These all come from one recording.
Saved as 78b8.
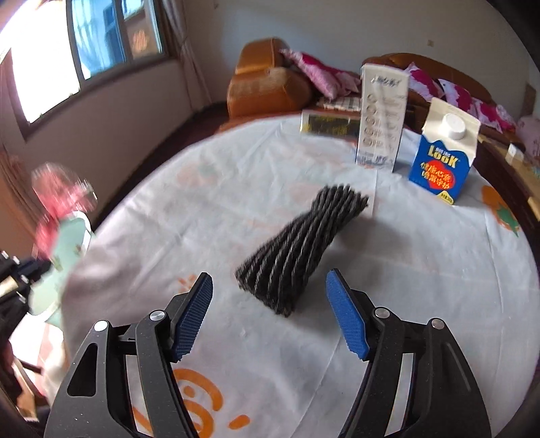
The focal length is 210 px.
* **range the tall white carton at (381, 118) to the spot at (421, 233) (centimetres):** 13.4
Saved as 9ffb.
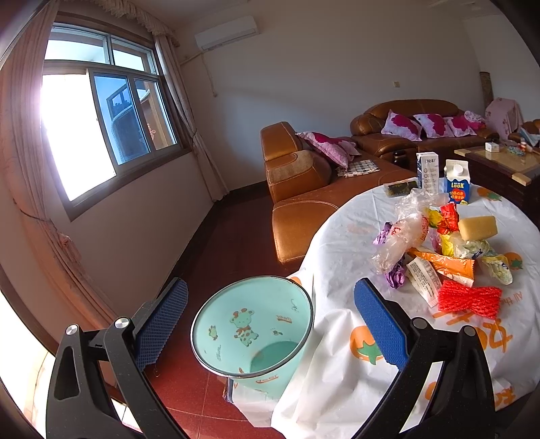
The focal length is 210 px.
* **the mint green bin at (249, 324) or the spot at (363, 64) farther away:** spot at (363, 64)
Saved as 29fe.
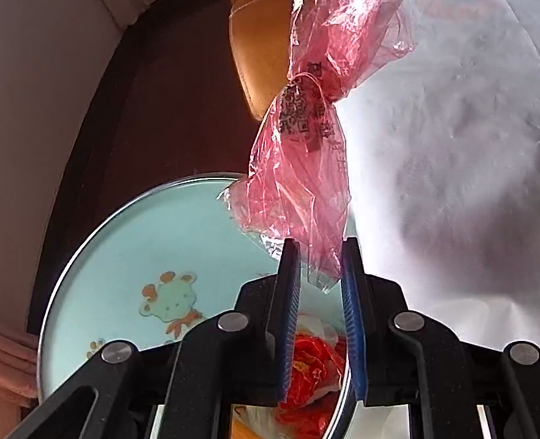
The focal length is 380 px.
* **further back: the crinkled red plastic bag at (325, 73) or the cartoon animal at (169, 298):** cartoon animal
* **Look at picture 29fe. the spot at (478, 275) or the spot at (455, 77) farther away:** spot at (455, 77)
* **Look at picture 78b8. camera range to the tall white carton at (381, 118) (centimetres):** 19.2
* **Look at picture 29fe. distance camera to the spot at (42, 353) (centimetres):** 22.2
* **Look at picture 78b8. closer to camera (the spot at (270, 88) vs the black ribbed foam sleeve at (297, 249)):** black ribbed foam sleeve at (297, 249)
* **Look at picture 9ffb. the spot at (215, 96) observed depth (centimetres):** 232.7
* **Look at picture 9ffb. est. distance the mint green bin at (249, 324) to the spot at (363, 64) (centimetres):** 320.4
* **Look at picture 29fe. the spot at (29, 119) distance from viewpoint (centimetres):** 124.9
